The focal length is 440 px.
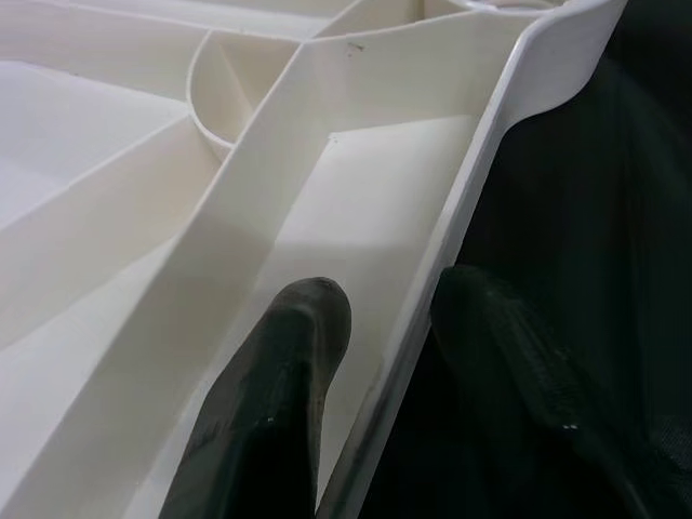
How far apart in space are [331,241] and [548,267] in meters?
0.066

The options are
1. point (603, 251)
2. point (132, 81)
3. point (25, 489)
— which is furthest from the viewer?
point (132, 81)

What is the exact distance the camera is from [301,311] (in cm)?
7.6

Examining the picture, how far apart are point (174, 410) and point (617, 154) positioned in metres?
0.157

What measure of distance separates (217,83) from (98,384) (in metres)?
0.109

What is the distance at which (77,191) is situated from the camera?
14.1cm

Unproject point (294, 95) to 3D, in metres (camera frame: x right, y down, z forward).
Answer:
(-0.018, -0.055, 0.149)

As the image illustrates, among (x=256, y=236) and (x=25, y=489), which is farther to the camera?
(x=256, y=236)

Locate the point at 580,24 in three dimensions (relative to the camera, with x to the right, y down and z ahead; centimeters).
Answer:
(6.5, -6.6, 12.3)

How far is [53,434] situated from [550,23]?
159 mm

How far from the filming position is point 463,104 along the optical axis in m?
0.148

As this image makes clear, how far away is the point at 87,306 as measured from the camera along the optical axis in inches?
5.65

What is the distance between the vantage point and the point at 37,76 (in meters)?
0.212

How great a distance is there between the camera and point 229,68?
159mm

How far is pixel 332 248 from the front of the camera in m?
0.143

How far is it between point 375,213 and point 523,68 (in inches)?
2.40

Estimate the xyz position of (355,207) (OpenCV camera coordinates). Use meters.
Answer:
(0.002, -0.018, 0.150)

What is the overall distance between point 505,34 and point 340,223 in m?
0.074

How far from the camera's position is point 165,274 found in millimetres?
112

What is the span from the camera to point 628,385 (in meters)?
0.103

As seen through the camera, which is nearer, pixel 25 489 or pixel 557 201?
pixel 25 489

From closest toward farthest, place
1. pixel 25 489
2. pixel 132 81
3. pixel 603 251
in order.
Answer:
pixel 25 489
pixel 603 251
pixel 132 81
